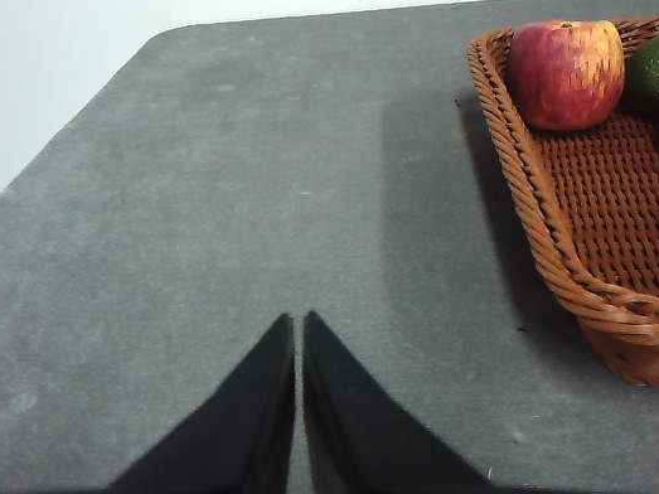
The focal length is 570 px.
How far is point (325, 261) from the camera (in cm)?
31.7
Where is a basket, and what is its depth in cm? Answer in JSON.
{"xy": [599, 194], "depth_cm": 32.1}
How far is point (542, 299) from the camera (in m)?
0.276
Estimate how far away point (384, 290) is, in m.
0.293
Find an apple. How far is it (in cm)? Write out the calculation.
Pixel: (565, 64)
Edge pixels: (565, 20), (565, 130)
Size in the image = 130 - 20 = 110 px
Real size ~ 6.7 cm
Distance from the camera = focal length * real size / size in the image = 570 * 6.7 / 110 = 34.7 cm
